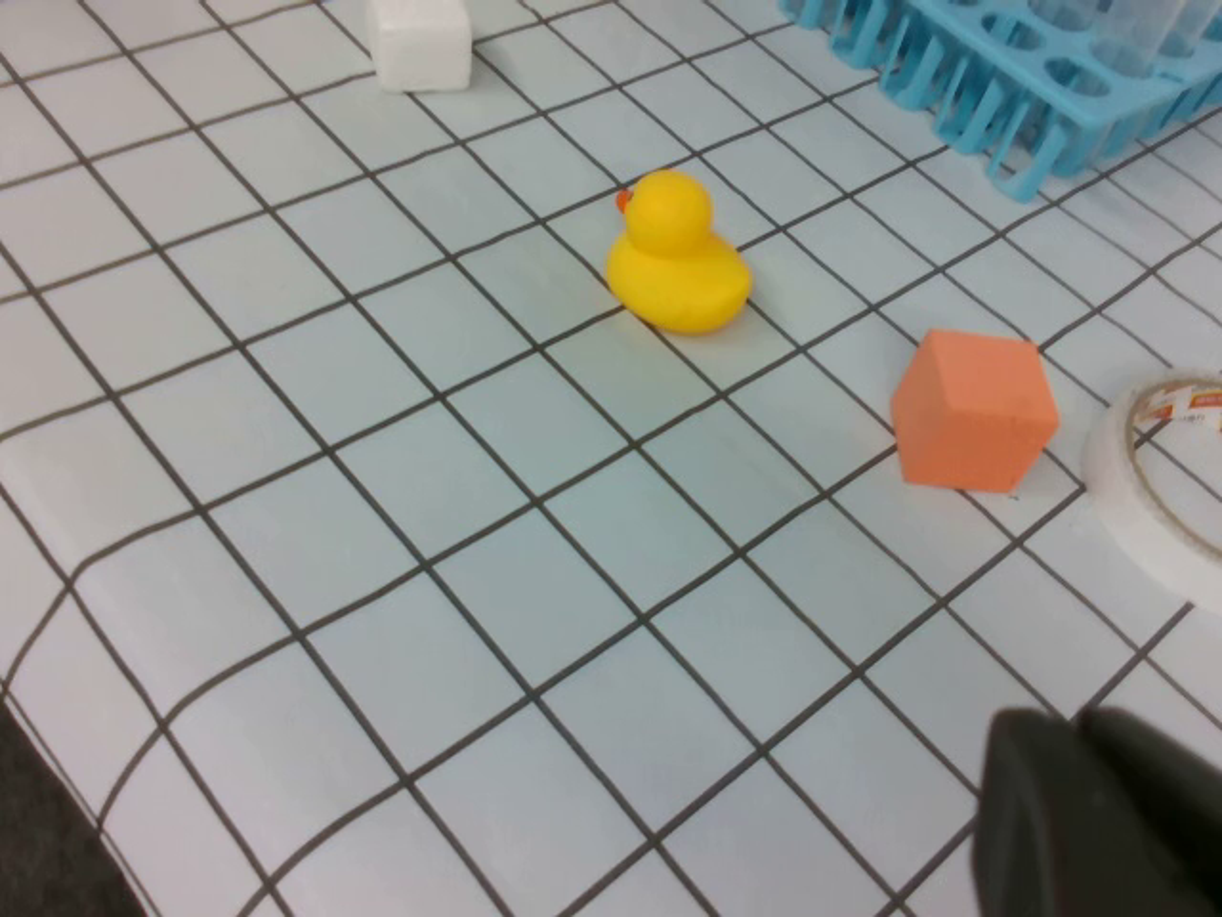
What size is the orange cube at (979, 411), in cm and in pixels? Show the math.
Physical size ≈ 5.5 cm
Opposite edges: (892, 402), (1059, 421)
Apparent size = sqrt((1059 - 892)^2 + (421 - 402)^2) = 168 px
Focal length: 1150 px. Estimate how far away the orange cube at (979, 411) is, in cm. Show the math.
Depth = focal length * physical size / apparent size = 1150 * 5.5 / 168 = 37.6 cm
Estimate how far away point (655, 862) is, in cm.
28.8
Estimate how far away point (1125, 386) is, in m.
0.436
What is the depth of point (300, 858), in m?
0.272
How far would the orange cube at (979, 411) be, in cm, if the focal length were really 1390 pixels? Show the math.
Depth = focal length * physical size / apparent size = 1390 * 5.5 / 168 = 45.5 cm
